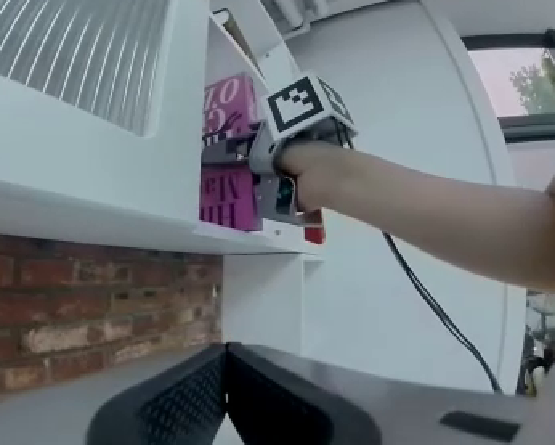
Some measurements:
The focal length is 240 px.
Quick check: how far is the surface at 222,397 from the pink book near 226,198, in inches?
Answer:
10.5 in
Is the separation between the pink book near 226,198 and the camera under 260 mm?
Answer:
no
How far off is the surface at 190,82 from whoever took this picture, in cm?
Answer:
20.5 cm
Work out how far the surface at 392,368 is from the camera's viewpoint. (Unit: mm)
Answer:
979 mm
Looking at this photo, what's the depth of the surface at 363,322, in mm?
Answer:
1060 mm
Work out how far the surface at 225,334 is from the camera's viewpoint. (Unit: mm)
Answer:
628 mm
